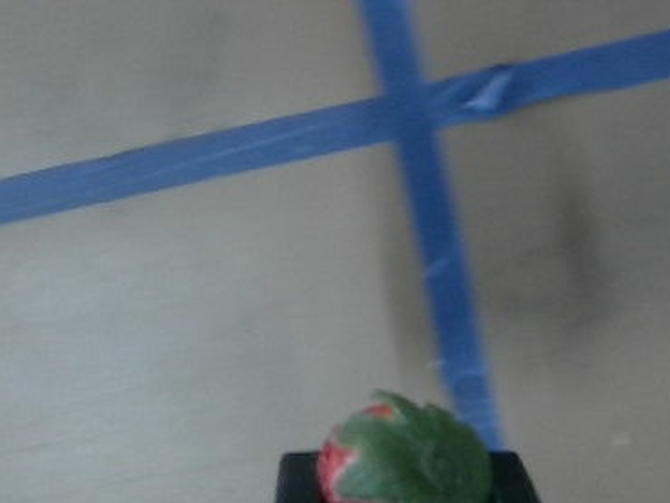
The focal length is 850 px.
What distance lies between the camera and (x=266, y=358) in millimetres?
197

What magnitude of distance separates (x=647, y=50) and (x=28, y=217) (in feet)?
0.460

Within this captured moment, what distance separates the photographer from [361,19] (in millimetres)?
176

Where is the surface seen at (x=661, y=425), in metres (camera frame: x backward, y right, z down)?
(-0.197, 0.075, 0.040)

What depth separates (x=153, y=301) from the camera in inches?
7.66

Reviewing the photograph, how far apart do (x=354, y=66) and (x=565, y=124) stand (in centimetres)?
4.7

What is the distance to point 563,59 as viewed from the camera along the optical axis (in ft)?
0.580

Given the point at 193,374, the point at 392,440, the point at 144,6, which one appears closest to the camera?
the point at 392,440

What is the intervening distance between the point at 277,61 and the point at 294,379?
0.073 metres

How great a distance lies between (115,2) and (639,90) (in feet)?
0.371

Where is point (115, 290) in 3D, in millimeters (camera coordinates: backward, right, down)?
(-194, -50, 9)

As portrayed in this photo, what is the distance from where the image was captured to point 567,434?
0.199m

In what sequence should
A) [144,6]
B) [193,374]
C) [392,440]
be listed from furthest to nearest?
[193,374] > [144,6] > [392,440]

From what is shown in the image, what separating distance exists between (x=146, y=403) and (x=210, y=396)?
0.60 inches

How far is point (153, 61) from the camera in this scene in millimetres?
180

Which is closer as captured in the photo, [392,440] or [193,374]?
[392,440]

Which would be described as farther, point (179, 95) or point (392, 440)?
point (179, 95)

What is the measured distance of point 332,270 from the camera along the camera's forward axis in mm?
191

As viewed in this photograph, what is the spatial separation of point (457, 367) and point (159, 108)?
0.089 meters

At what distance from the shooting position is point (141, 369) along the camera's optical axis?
0.199m

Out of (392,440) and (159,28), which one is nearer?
(392,440)

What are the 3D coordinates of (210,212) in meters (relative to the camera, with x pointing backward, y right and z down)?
(-0.189, -0.028, -0.009)

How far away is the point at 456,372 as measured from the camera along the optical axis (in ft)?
0.643
